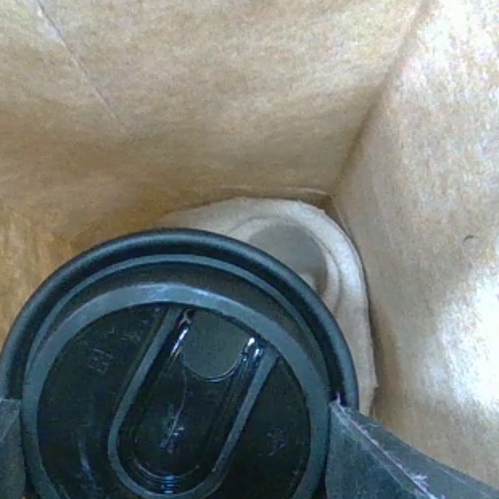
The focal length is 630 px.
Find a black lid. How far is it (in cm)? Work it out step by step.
Location: (174, 364)
Edges: (24, 451), (348, 351)
Size in pixels = sqrt((348 - 24)^2 + (451 - 351)^2) = 339 px
Actual size ≈ 7.6 cm
Depth = focal length * actual size / size in pixels = 630 * 7.6 / 339 = 14.1 cm
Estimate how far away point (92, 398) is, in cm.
14.1
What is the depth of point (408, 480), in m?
0.097
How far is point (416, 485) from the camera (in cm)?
9.4
